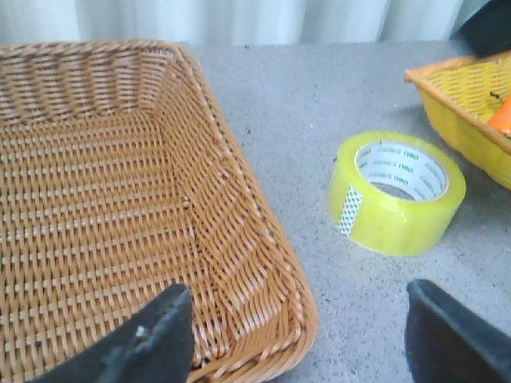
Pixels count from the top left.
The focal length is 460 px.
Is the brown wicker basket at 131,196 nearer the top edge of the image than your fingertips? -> Yes.
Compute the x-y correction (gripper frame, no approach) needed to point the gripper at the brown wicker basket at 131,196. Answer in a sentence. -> In the gripper's frame, pointing the fingers straight at the brown wicker basket at 131,196 calls for a shift of 12.6 cm to the left and 4.7 cm down.
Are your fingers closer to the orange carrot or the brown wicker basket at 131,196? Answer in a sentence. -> Checking the orange carrot against the brown wicker basket at 131,196, the one nearer my gripper is the brown wicker basket.
